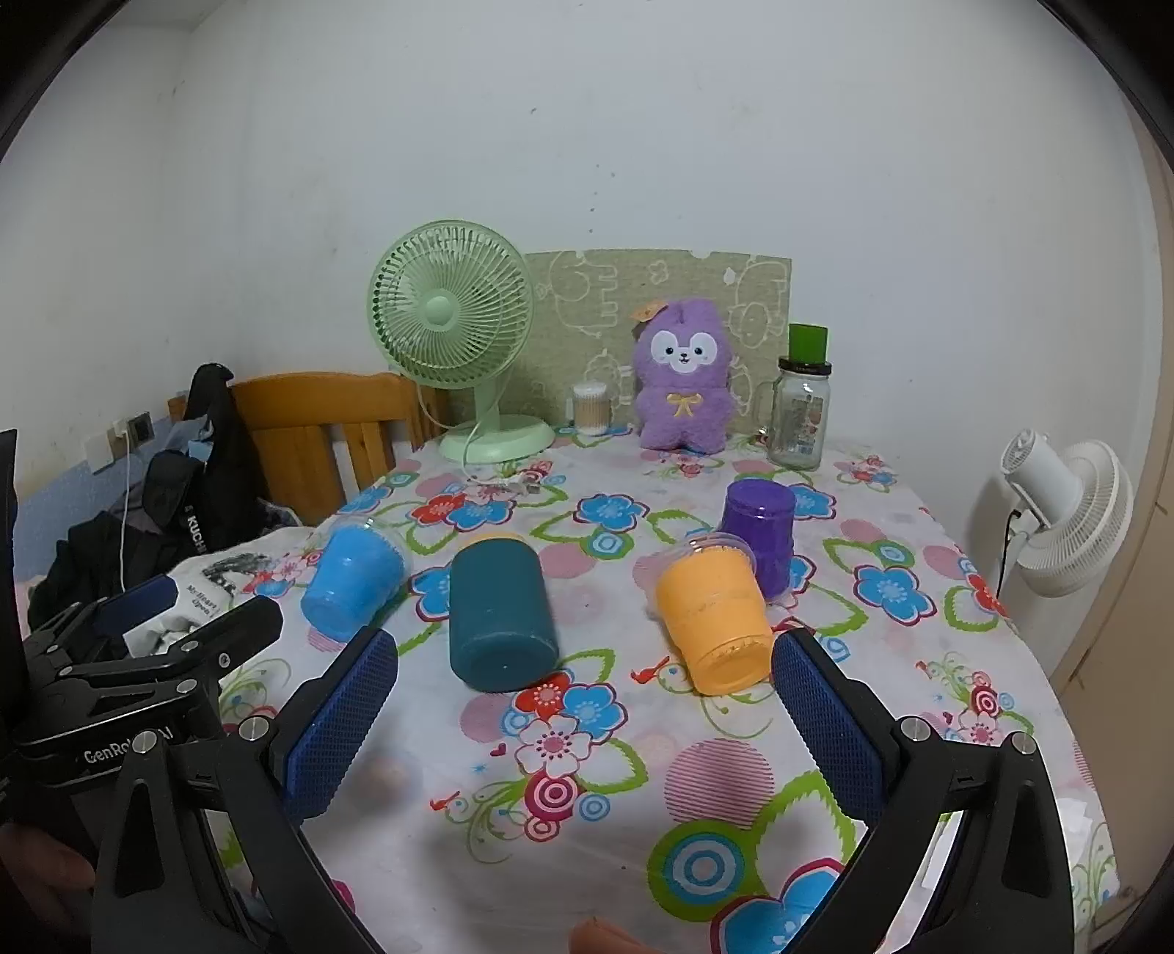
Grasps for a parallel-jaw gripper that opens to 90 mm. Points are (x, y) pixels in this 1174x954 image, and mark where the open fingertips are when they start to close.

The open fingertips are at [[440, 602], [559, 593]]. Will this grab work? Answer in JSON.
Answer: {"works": true}

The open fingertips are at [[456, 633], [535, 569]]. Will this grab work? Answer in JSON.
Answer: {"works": false, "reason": "slips"}

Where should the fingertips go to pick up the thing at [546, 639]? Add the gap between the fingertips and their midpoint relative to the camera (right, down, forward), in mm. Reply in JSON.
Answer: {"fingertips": [[438, 624], [564, 607]], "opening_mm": 84, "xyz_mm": [-53, 74, 287]}

